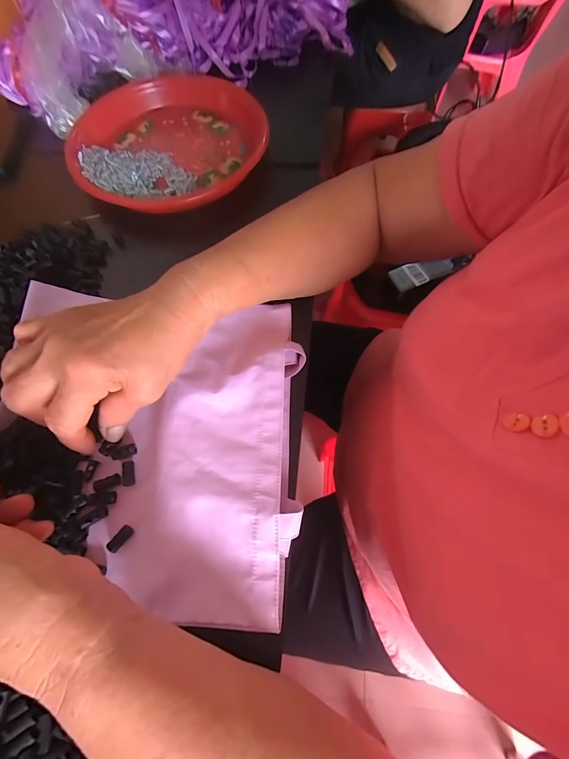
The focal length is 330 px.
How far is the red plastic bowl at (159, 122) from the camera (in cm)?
41.6
